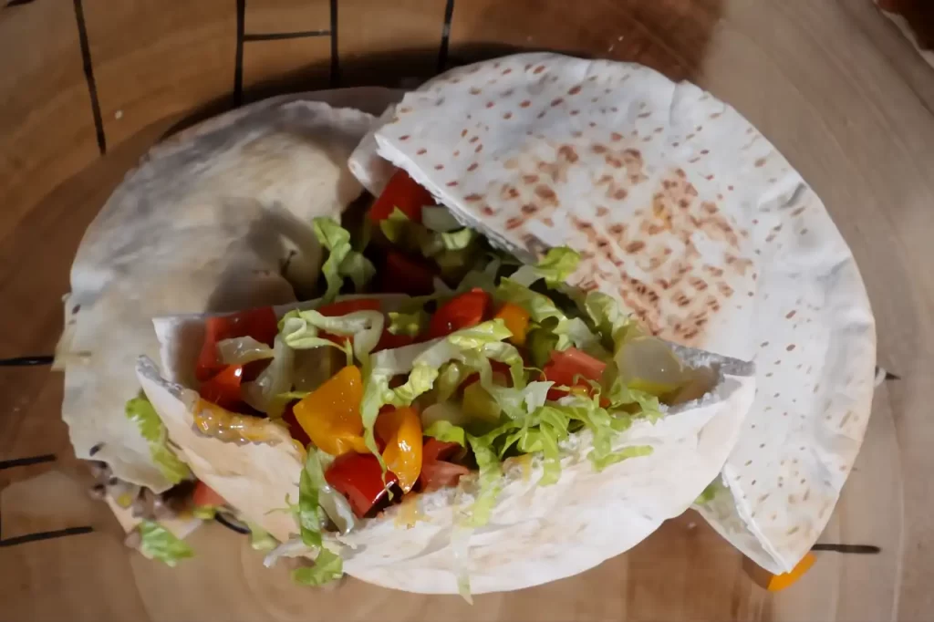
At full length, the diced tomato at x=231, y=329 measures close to 28 millimetres.
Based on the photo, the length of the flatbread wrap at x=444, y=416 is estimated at 160 millimetres.
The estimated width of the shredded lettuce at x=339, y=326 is 8 millimetres.
